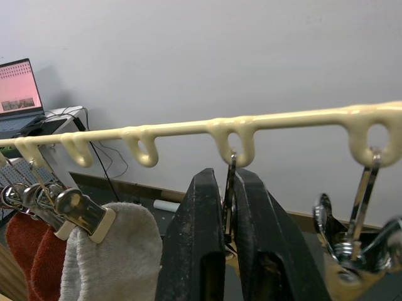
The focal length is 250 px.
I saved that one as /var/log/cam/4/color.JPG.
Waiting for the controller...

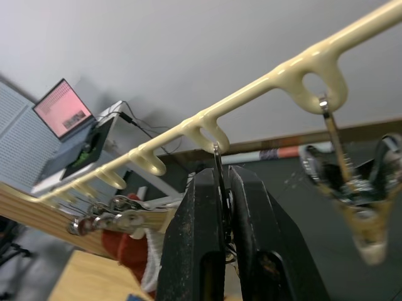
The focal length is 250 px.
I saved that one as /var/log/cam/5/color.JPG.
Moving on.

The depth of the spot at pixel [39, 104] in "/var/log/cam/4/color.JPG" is 98 cm.
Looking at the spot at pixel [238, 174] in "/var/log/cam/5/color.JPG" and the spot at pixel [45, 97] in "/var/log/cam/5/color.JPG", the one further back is the spot at pixel [45, 97] in "/var/log/cam/5/color.JPG".
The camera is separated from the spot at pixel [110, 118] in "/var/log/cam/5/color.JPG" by 105 cm.
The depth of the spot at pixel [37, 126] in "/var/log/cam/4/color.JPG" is 90 cm.
